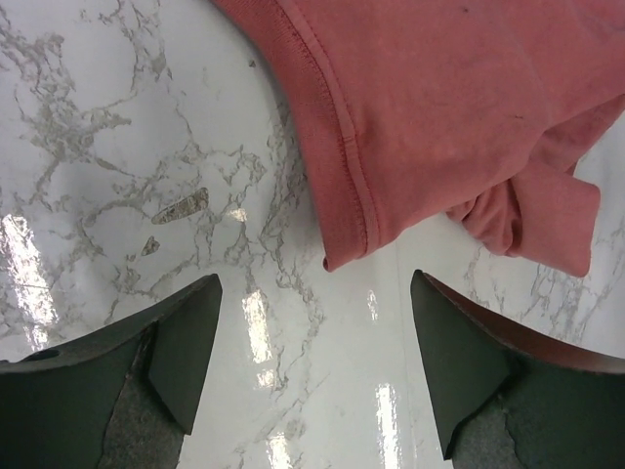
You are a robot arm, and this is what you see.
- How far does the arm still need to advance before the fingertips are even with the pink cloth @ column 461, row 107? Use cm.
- Roughly 7.3 cm ahead of the tips.
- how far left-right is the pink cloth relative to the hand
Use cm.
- 6.7 cm right, more or less.
